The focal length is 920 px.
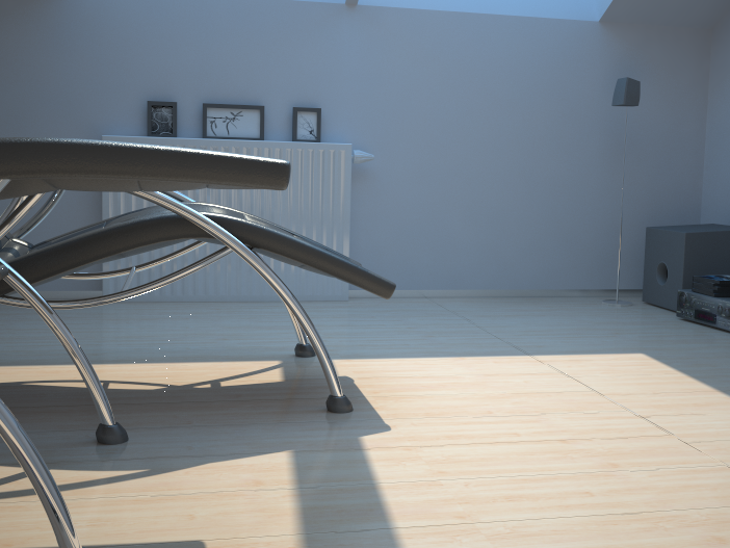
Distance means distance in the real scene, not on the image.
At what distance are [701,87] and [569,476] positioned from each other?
144 inches

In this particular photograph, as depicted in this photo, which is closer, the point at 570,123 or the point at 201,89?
the point at 201,89

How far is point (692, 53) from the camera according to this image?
505cm

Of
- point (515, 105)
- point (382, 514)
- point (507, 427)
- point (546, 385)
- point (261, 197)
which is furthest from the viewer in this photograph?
point (515, 105)

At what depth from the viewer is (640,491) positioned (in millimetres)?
1984

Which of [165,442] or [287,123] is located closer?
[165,442]

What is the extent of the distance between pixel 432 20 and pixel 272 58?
85 centimetres

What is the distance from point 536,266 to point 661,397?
224cm

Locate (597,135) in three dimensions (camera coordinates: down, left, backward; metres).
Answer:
(-0.76, -1.27, -5.00)

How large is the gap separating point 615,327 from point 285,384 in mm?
1829

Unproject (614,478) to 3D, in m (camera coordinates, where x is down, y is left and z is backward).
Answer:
(0.46, -0.56, -2.06)

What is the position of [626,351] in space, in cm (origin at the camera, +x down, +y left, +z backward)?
(30, -101, -354)

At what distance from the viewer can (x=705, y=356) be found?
11.4ft

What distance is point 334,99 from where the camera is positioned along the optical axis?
185 inches

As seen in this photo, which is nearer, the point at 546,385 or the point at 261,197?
the point at 546,385

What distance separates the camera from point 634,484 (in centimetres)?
203

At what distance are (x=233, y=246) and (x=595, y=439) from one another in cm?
108

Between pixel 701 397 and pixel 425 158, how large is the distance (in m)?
2.35

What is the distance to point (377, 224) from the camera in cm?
482

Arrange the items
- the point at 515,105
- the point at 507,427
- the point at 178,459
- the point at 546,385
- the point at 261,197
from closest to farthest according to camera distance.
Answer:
the point at 178,459 < the point at 507,427 < the point at 546,385 < the point at 261,197 < the point at 515,105

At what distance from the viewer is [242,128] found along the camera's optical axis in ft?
15.1

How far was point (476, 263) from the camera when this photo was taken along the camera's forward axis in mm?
4951

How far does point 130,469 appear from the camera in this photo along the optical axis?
208 centimetres
